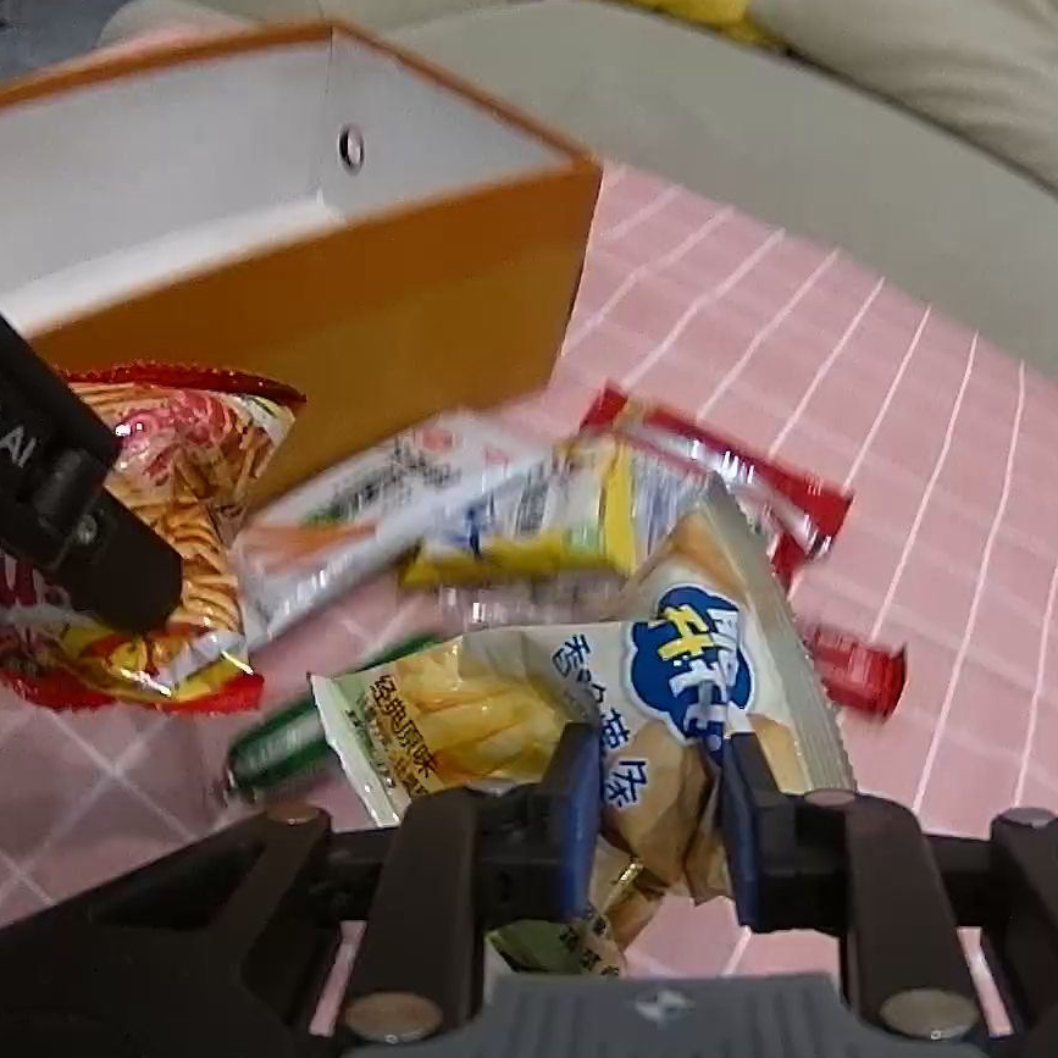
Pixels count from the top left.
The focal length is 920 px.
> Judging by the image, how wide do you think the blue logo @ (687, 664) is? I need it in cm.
2.1 centimeters
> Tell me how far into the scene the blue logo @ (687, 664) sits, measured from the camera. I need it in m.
0.138 meters
